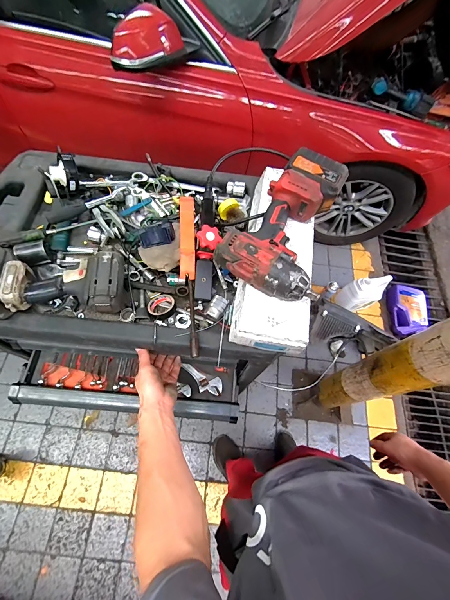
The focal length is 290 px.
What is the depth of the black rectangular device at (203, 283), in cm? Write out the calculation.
Edge pixels: (204, 259), (202, 301)
True size parallel to the image plane ≈ 8.9 cm
Size in pixels = sqrt((204 - 202)^2 + (301 - 259)^2) = 42 px
Distance from the camera = focal length * true size / size in pixels = 290 * 8.9 / 42 = 61.5 cm
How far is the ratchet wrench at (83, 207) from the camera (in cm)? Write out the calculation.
Edge pixels: (45, 220), (125, 188)
True size parallel to the image plane ≈ 19.5 cm
Size in pixels = sqrt((125 - 45)^2 + (220 - 188)^2) = 86 px
Distance from the camera = focal length * true size / size in pixels = 290 * 19.5 / 86 = 65.8 cm
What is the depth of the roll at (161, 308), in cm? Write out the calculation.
Edge pixels: (147, 307), (175, 307)
True size parallel to the image plane ≈ 5.7 cm
Size in pixels = 175 - 147 = 28 px
Distance from the camera = focal length * true size / size in pixels = 290 * 5.7 / 28 = 59.0 cm
